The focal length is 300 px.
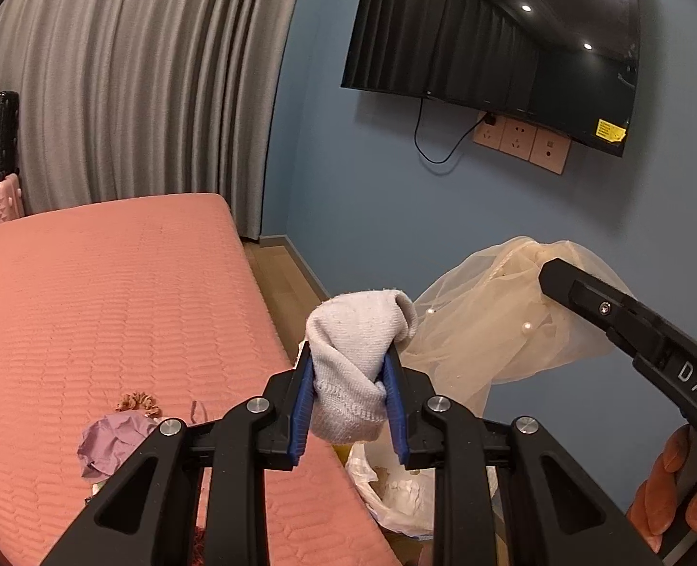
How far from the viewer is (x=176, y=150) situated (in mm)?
1237

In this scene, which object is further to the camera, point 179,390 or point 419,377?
point 179,390

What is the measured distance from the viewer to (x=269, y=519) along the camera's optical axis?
280 mm

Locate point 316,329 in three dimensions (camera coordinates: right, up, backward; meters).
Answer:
(-0.012, -0.017, -0.111)

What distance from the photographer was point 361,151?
1048mm

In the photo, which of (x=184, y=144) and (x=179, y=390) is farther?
(x=184, y=144)

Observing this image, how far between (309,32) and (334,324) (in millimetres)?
1766

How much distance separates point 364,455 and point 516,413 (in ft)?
1.608

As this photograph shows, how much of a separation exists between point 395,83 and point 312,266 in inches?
40.94

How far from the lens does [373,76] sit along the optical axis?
774 millimetres

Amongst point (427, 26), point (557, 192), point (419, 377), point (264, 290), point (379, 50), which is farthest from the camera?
point (264, 290)

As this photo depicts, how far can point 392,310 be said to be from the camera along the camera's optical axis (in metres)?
0.113

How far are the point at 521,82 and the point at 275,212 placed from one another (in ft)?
5.152

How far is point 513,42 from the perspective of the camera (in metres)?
0.385

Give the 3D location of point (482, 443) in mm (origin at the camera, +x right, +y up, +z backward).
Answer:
(34, -41, -62)

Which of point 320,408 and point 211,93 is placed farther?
point 211,93

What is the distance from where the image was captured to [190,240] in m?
0.791

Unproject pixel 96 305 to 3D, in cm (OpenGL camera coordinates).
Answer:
(-56.0, -5.5, -48.7)

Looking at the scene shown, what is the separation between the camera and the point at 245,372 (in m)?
0.472

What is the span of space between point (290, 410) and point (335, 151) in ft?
4.249

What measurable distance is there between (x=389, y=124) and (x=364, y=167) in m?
0.207

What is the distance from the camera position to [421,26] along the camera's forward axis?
1.842ft

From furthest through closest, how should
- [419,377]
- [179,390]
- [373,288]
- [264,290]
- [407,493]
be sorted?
[264,290] → [373,288] → [179,390] → [407,493] → [419,377]
